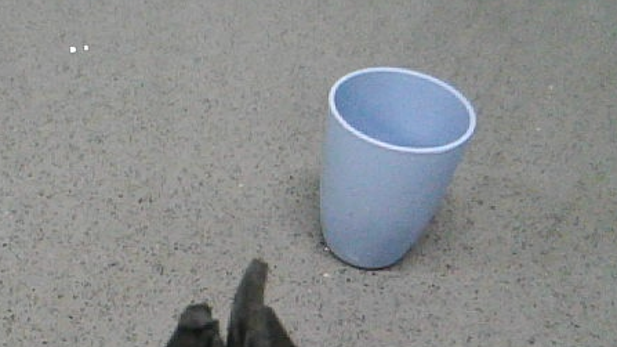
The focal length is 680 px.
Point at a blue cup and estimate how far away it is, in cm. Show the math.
Position in the image: (402, 126)
Endpoints: (385, 266), (406, 69)
Size in the image = √((406 - 385)² + (266 - 69)²) = 198 px
Actual size ≈ 11.7 cm
Depth = focal length · actual size / size in the image = 680 · 11.7 / 198 = 40.2 cm
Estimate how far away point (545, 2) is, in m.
0.72
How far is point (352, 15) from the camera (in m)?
0.67
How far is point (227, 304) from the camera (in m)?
0.39
